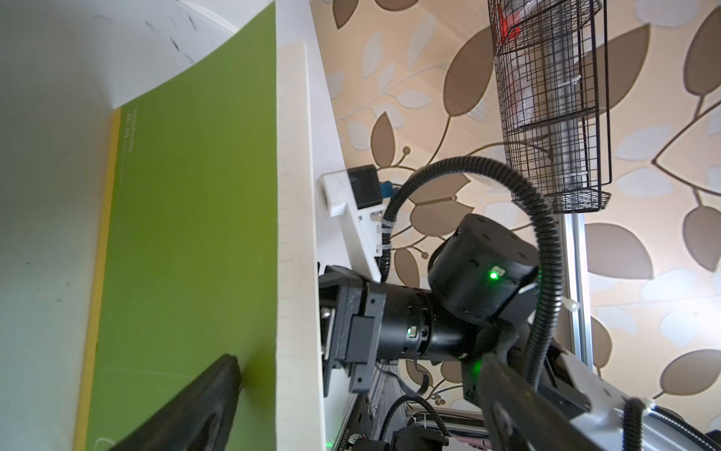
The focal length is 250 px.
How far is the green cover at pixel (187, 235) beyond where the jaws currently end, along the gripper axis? 0.044 meters
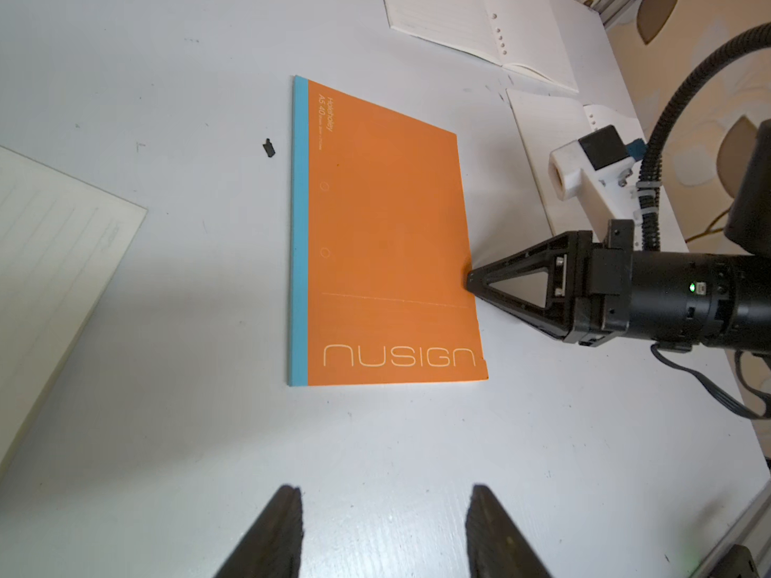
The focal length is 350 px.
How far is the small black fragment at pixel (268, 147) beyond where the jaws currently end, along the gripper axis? 0.196 meters
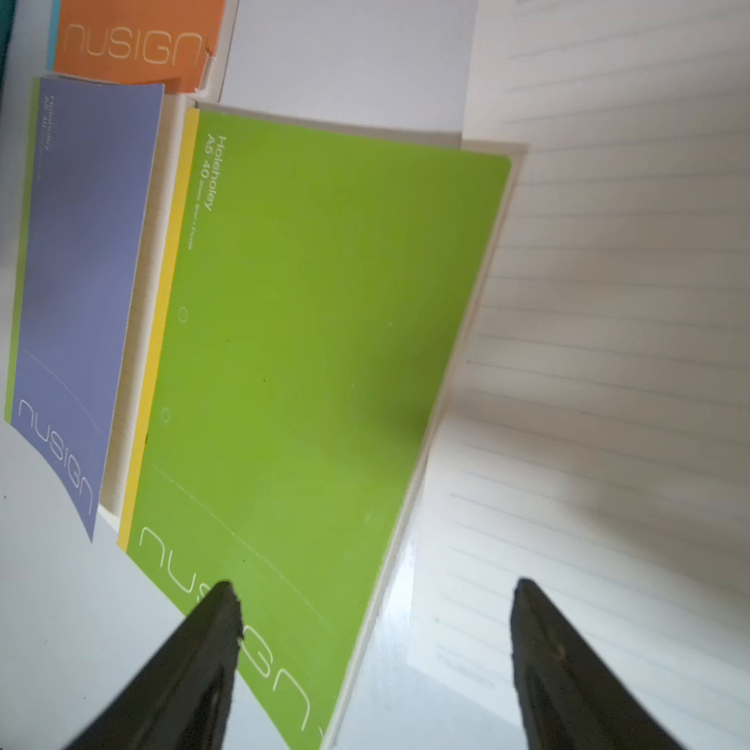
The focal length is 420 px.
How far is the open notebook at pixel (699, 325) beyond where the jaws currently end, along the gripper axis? 0.035 meters
